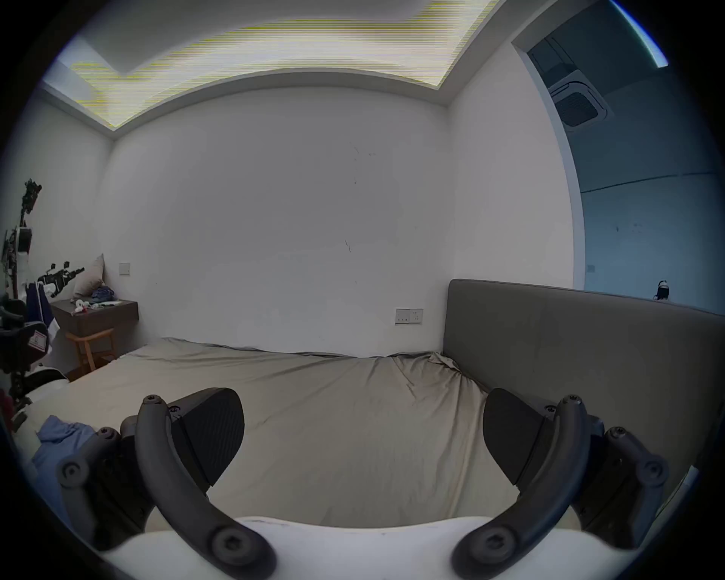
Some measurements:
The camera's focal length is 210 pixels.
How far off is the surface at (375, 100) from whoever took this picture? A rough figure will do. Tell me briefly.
The depth is 113 centimeters.
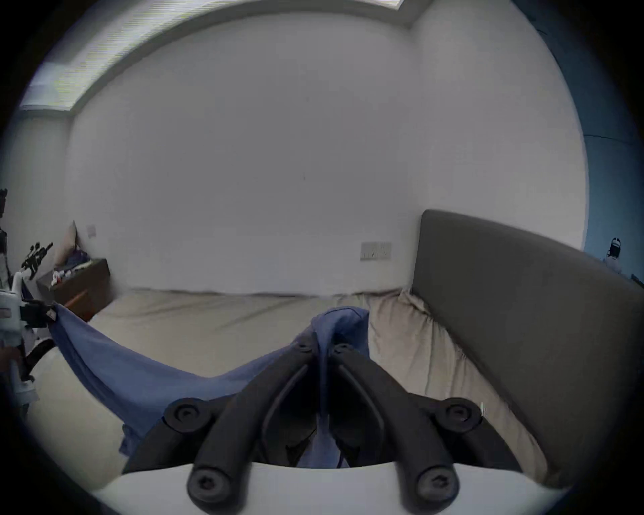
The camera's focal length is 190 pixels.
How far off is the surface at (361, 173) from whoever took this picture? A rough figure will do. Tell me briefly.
The depth is 87 centimeters.
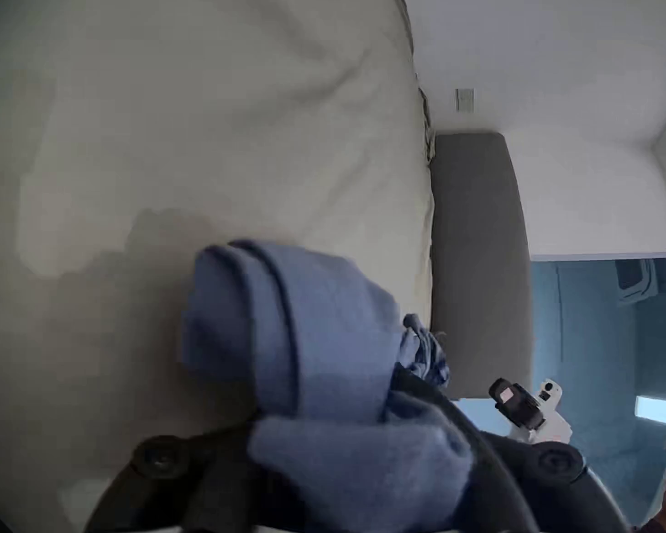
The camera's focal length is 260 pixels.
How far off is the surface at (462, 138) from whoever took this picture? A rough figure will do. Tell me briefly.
The depth is 133 centimeters.
